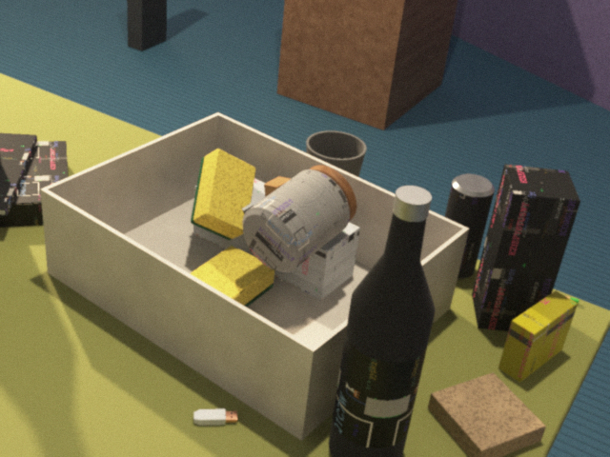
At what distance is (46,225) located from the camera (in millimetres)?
1042

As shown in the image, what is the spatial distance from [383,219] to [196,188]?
0.238 meters

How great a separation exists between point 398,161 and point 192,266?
2.184 metres

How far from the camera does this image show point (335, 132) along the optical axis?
1.221 metres

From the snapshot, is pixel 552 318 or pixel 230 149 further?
pixel 230 149

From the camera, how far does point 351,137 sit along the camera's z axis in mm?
1217

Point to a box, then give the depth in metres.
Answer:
(537, 335), 0.966 metres

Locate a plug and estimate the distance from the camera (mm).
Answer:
[214,417], 899 mm

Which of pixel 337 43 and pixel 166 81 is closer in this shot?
pixel 337 43

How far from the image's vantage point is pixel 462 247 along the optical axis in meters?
1.044

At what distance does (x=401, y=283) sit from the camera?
2.476 feet

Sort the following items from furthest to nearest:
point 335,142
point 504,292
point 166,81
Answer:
point 166,81, point 335,142, point 504,292

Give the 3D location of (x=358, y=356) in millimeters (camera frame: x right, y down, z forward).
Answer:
(48, 115, 793)

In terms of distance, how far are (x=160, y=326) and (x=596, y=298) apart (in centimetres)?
195.2

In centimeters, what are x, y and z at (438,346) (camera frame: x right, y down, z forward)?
(15.8, 13.9, 103.9)

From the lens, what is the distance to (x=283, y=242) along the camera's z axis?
97.5 centimetres

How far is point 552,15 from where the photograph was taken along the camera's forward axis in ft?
12.726

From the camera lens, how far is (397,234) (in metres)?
0.739

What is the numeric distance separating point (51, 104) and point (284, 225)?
66.5 centimetres
